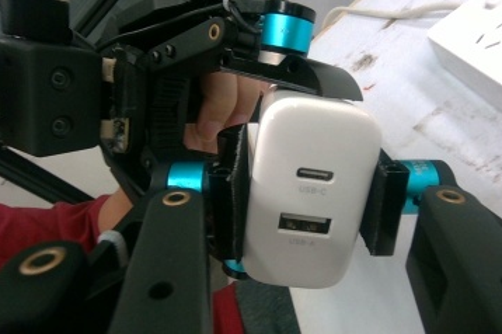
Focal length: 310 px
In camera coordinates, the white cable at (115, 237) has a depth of 80 mm.
